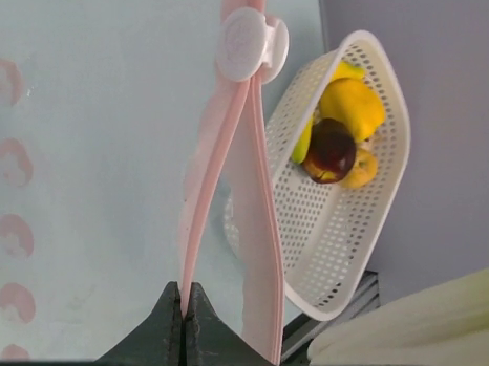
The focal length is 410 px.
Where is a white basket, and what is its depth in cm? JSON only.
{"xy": [330, 224], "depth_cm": 62.8}
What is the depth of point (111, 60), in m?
0.384
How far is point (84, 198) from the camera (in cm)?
35.7
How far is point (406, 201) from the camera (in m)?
0.691
